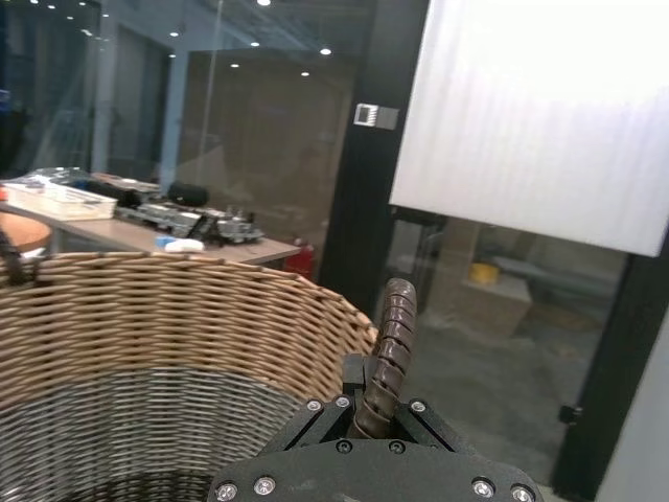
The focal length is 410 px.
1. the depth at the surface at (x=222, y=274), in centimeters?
38.8 centimeters
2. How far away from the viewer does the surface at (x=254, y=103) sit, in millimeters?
2027 millimeters
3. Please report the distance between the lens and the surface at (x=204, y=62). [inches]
84.1 inches
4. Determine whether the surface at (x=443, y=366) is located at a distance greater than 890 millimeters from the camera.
yes
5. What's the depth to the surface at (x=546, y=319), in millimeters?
1644 millimeters
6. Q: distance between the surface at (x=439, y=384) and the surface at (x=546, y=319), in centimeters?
53.8 centimeters
